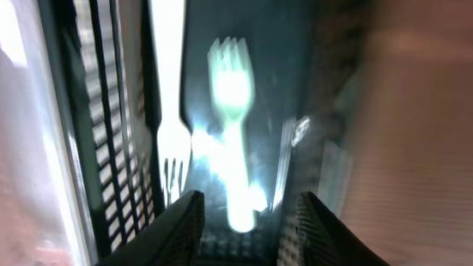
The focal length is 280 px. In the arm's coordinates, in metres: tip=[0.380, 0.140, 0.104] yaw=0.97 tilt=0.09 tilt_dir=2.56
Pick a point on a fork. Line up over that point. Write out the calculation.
Fork: at (231, 74)
Where the gripper would land: (250, 107)
Error right in the picture: about -0.013 m
Error up in the picture: about 0.024 m
Picture right, in the arm's axes = (cos(yaw), sin(yaw)) = (cos(0.97), sin(0.97)) = (0.565, 0.825)
Picture up, in the arm's axes = (-sin(yaw), cos(yaw)) = (-0.825, 0.565)
Move = error right * picture right + error up * picture up = -0.013 * (0.565, 0.825) + 0.024 * (-0.825, 0.565) = (-0.027, 0.003) m
Target = tip + move = (0.380, 0.140) + (-0.027, 0.003) = (0.353, 0.143) m
Distance to move = sqrt((-0.027)^2 + 0.003^2) = 0.027 m
Lined up already (within 0.02 m)? 0.027 >= 0.02, so no
